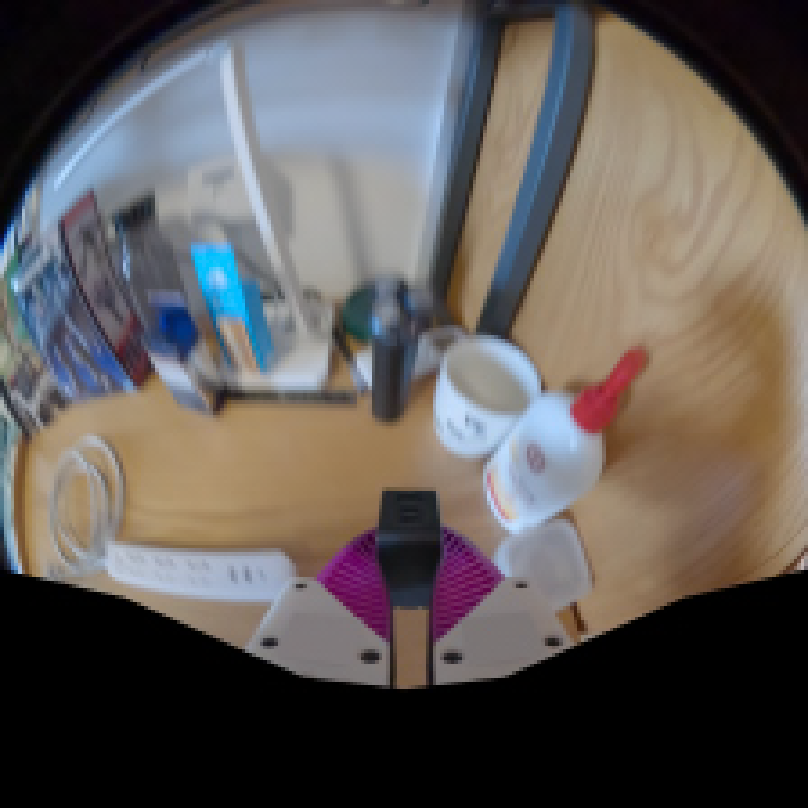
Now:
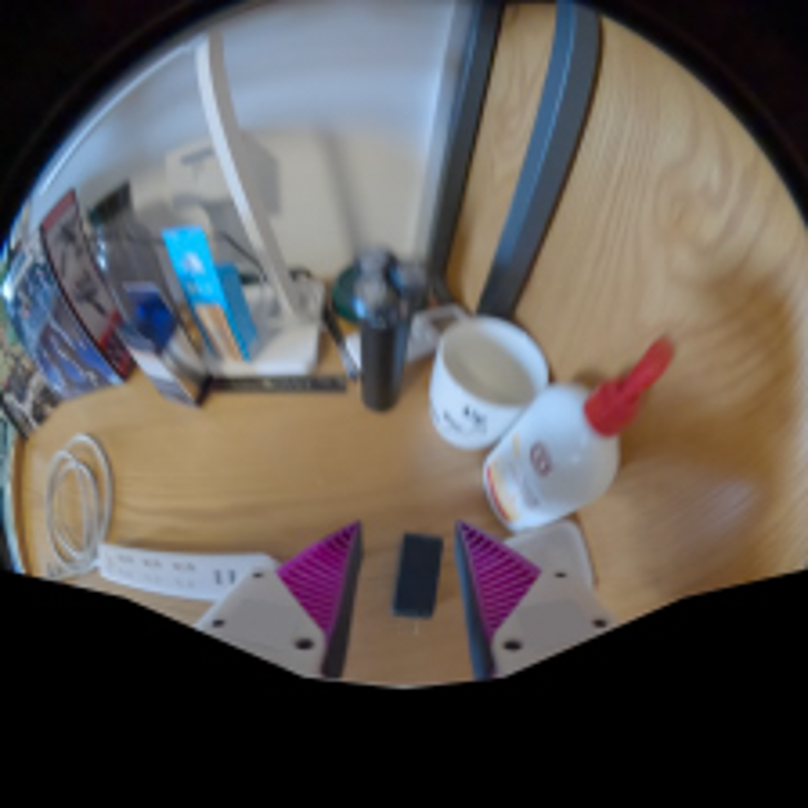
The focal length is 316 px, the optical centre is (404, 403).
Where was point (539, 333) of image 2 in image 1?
[532, 349]
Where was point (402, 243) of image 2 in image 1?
[406, 269]
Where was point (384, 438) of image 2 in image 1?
[391, 447]
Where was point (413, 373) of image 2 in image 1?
[417, 388]
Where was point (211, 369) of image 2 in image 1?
[227, 381]
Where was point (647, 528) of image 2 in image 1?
[636, 520]
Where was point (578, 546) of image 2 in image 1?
[574, 543]
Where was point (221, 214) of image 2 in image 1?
[240, 235]
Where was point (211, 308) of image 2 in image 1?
[232, 322]
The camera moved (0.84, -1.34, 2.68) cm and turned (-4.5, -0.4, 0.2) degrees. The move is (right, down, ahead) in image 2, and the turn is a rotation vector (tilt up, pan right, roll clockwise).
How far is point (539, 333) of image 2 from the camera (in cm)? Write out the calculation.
Same point in image 1: (532, 349)
Lens distortion: too large to triangulate
Estimated depth ≈ 26.7 cm
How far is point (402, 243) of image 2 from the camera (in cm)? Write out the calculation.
Same point in image 1: (406, 269)
Lens distortion: too large to triangulate
Estimated depth ≈ 44.8 cm
